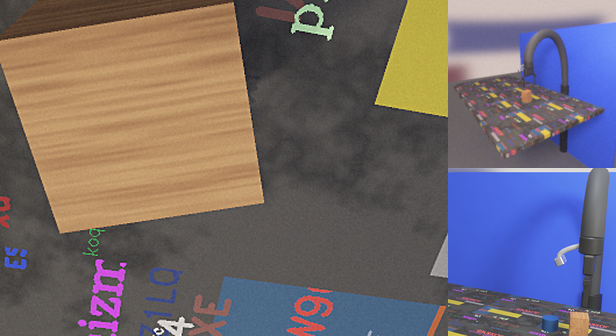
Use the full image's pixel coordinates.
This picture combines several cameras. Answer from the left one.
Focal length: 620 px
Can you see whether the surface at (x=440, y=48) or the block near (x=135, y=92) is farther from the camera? surface at (x=440, y=48)
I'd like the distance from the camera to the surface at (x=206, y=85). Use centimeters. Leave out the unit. 14.4
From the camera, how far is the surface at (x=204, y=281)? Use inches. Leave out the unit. 10.7
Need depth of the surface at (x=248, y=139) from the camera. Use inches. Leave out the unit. 5.9
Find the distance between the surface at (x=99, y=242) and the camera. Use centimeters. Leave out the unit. 26.1
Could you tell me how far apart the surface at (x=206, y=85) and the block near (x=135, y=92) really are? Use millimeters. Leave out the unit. 17
